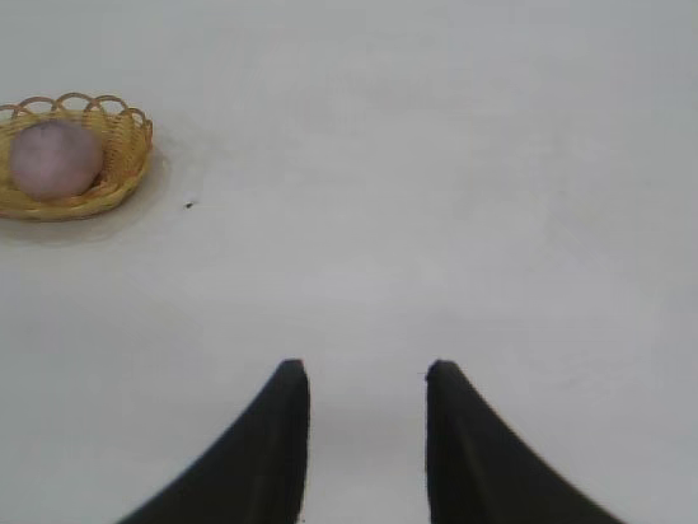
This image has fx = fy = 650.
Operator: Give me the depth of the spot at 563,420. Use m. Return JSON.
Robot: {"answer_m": 0.343}
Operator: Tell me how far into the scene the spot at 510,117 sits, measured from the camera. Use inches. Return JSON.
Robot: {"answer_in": 19.6}
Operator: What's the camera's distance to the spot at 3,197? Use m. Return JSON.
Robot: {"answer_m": 0.458}
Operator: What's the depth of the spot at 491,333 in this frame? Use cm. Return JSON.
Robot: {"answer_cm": 37.9}
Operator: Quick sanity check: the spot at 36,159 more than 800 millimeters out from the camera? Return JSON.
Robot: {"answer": false}
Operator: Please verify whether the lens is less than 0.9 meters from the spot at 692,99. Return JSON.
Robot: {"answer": true}
